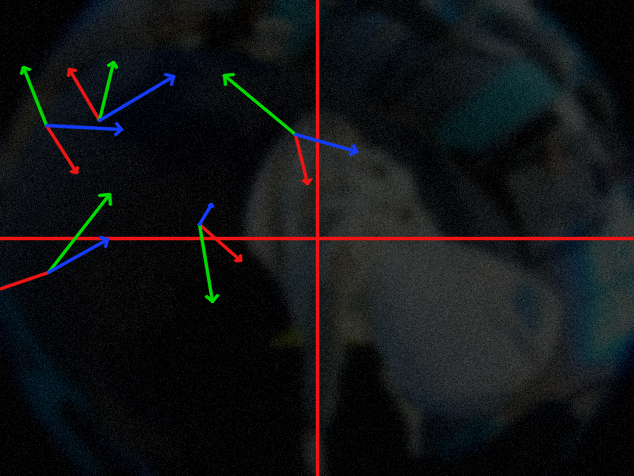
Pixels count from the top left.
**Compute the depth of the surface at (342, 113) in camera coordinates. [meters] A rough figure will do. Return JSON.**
{"answer_m": 0.32}

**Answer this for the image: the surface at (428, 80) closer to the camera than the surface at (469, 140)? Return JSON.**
{"answer": true}

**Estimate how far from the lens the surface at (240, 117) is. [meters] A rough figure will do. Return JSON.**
{"answer_m": 0.25}

